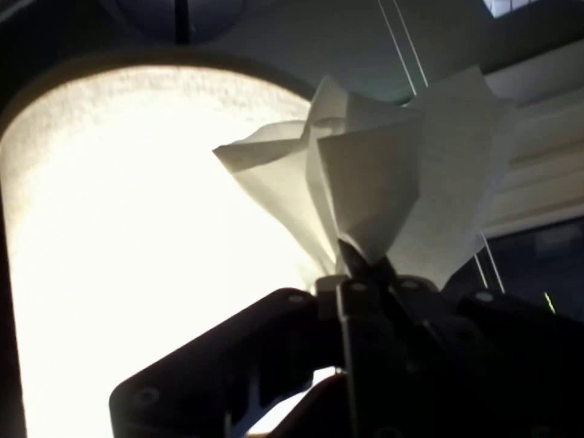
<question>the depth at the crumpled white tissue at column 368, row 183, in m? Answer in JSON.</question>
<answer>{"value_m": 0.157}</answer>
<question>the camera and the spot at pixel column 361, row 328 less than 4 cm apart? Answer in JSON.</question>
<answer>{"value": false}</answer>
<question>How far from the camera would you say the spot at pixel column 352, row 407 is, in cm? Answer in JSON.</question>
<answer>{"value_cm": 7.5}</answer>
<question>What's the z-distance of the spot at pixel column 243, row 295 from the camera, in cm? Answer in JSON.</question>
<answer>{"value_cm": 23.6}</answer>
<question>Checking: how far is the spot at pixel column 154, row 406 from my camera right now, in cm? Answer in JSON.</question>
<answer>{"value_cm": 8.2}</answer>
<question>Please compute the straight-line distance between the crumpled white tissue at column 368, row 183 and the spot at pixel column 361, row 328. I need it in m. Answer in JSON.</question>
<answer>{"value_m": 0.068}</answer>
